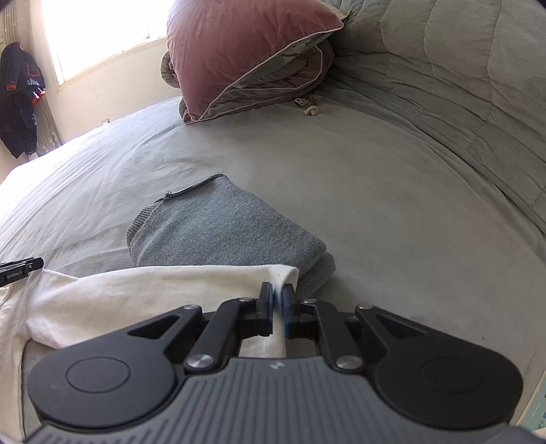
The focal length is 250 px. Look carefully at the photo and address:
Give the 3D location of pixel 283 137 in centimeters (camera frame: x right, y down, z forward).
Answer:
(1.5, -16.9, 46.5)

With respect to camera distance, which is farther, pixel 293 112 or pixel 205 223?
pixel 293 112

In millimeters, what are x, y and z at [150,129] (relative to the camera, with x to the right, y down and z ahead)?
(-411, -318, 720)

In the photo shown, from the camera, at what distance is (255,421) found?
38 mm

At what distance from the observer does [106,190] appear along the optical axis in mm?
435

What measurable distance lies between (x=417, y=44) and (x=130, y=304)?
0.573 meters

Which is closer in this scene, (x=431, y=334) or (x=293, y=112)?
(x=431, y=334)

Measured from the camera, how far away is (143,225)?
256mm

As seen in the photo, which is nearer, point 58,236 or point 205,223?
point 205,223

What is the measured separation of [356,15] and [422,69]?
0.280 meters

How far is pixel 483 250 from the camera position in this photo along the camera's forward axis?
0.656 feet

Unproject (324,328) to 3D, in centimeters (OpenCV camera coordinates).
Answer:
(1.5, 3.2, 7.4)

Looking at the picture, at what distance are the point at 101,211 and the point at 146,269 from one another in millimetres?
275

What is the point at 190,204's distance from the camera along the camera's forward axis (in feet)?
0.866

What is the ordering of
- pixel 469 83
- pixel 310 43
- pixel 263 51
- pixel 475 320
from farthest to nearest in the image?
pixel 310 43, pixel 263 51, pixel 469 83, pixel 475 320

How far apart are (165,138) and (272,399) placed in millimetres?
694

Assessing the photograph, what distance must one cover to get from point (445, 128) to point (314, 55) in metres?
0.451

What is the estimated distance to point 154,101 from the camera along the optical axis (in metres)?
1.923

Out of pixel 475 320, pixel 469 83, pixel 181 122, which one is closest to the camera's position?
pixel 475 320

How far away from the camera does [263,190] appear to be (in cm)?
33.9

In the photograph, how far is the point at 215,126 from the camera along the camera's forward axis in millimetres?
601

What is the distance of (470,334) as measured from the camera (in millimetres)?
150

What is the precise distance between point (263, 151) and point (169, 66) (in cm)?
50.1
